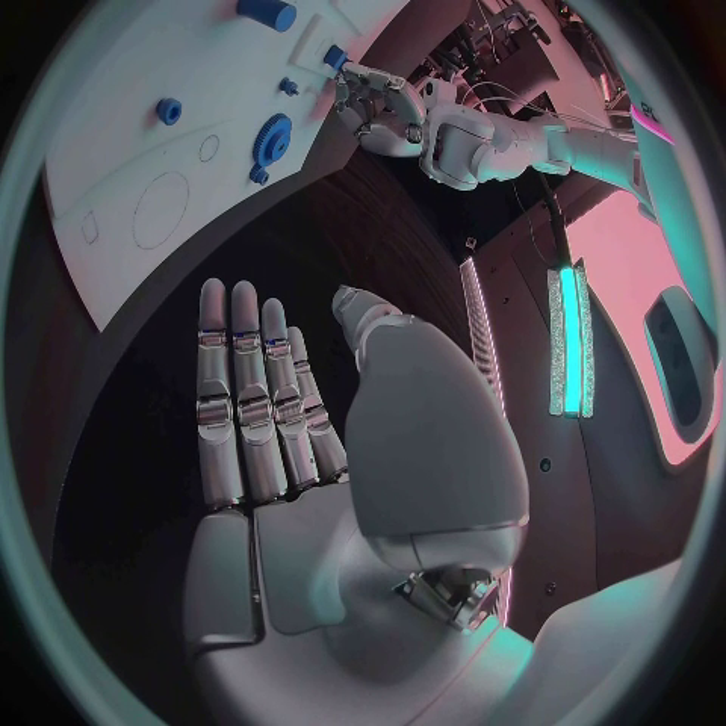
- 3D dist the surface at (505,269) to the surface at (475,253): 0.74 m
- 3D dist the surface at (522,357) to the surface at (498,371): 0.24 m
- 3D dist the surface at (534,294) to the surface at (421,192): 1.74 m
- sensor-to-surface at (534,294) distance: 1.43 m
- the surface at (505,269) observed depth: 1.85 m
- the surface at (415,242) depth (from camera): 1.81 m
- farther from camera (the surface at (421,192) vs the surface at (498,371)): The surface at (421,192)
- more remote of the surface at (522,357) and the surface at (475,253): The surface at (475,253)
